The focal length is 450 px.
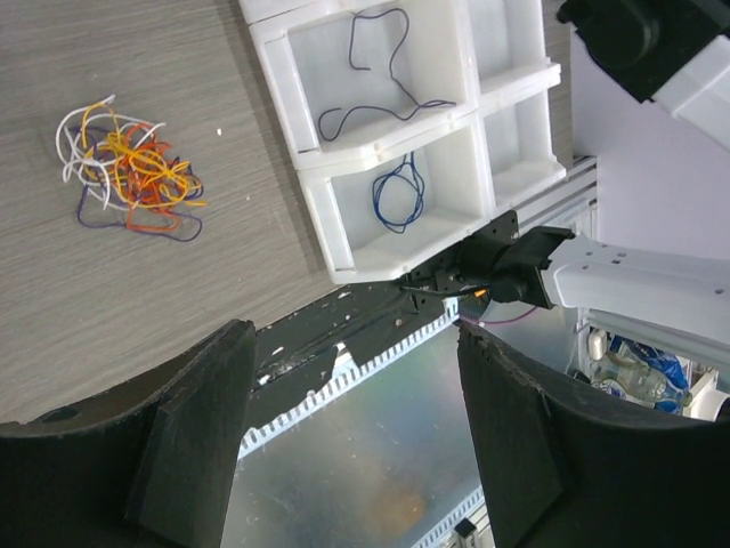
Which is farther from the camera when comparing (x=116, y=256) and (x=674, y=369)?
(x=674, y=369)

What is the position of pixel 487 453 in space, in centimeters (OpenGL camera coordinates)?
(3.2, -4.6, -11.6)

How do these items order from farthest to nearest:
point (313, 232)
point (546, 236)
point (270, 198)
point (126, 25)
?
point (546, 236) → point (313, 232) → point (270, 198) → point (126, 25)

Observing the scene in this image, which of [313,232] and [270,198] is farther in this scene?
[313,232]

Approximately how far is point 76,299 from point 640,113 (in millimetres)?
734

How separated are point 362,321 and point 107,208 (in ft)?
0.94

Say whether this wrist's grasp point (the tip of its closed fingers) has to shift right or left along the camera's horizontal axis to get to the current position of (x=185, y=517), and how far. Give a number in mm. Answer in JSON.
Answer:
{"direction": "left", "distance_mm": 34}

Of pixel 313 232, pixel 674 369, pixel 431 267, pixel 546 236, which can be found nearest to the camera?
pixel 313 232

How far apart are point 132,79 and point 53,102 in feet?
0.19

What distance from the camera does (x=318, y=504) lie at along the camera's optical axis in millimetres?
557

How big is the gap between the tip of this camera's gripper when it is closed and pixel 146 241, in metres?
0.29

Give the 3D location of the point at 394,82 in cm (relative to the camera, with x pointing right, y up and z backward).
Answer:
(2.9, 20.2, -46.6)

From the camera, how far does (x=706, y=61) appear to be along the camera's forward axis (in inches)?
9.25

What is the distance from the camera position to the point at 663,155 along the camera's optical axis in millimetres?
640

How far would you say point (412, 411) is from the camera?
0.61 m

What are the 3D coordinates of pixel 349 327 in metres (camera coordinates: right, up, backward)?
(-0.019, -0.058, -0.518)

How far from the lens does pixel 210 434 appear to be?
10.5cm

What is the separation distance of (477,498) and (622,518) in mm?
803

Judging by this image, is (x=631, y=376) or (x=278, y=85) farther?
(x=631, y=376)

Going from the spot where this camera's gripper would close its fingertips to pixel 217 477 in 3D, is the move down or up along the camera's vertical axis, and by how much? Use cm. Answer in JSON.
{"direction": "down", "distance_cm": 3.2}

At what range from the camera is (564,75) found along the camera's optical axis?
630mm

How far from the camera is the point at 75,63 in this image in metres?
0.32

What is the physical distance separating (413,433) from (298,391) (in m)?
0.21

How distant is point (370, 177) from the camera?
47.8 cm

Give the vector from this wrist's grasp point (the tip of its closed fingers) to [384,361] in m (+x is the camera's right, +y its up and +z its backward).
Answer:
(0.027, -0.088, -0.414)

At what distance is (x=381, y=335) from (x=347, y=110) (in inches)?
10.27

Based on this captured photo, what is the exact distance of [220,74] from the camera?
0.37 metres
